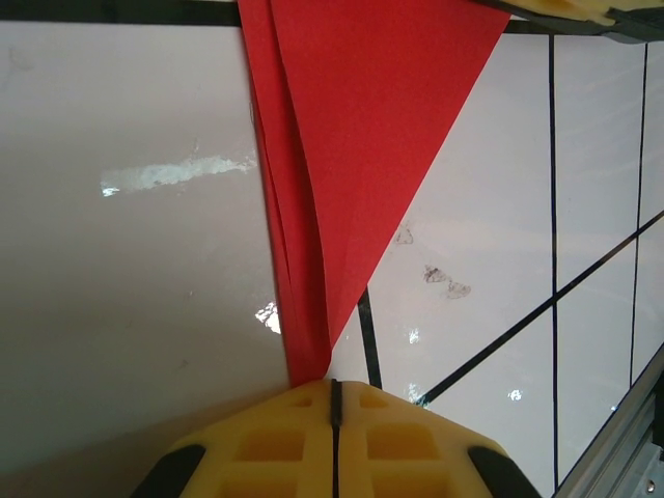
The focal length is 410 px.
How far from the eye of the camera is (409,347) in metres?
0.111

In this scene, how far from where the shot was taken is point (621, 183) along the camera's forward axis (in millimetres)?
198

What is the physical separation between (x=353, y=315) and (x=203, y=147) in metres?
0.050

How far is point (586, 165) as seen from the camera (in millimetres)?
169

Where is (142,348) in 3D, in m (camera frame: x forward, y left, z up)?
(0.068, 0.031, -0.016)

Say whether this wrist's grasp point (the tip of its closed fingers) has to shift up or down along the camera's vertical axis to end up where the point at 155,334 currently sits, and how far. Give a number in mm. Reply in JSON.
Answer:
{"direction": "up", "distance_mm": 20}

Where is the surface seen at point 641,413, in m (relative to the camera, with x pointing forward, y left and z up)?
(0.269, -0.206, -0.107)

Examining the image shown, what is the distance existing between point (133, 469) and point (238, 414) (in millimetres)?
19

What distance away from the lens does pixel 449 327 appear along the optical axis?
12.2cm

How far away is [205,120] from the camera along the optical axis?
0.229 ft

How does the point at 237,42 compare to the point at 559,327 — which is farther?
the point at 559,327

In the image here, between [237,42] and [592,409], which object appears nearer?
[237,42]

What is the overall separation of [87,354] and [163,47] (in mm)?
49

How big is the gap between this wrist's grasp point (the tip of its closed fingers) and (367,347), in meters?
0.015

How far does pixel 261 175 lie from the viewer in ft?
0.255

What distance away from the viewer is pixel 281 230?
0.082 meters

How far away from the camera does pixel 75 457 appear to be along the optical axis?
6.3cm

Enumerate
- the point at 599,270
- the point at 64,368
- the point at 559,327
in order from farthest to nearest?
the point at 599,270 > the point at 559,327 > the point at 64,368

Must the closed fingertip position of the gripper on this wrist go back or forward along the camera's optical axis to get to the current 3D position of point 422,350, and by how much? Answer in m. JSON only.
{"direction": "forward", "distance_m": 0.022}

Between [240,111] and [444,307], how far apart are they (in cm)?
7.9

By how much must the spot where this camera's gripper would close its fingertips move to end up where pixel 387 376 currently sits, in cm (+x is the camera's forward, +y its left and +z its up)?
(1.4, -1.4, 0.2)

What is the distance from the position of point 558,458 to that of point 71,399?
8.13 inches

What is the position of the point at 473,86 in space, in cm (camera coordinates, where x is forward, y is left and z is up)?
(11.5, -4.0, 4.6)

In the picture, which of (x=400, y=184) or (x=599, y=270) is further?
(x=599, y=270)

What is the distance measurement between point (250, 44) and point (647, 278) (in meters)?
0.272

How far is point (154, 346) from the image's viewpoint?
0.069 m

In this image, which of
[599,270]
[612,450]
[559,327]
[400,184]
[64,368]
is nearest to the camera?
[64,368]
